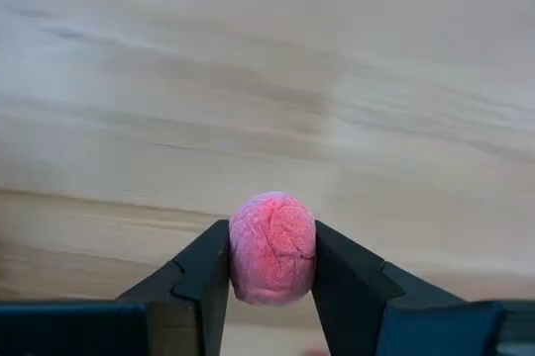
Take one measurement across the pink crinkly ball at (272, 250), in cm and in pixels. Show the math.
True size ≈ 3.2 cm
Opposite edges: (272, 192), (272, 305)
Apparent size = 305 − 192 = 113 px
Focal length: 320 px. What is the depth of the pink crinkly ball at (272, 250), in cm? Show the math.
Distance from the camera = focal length × true size ÷ apparent size = 320 × 3.2 ÷ 113 = 9.1 cm
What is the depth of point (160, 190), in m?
0.141
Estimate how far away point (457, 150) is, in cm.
16.3
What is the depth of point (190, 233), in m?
0.153
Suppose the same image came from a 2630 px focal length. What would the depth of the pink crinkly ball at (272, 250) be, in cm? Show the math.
Distance from the camera = focal length × true size ÷ apparent size = 2630 × 3.2 ÷ 113 = 74.5 cm
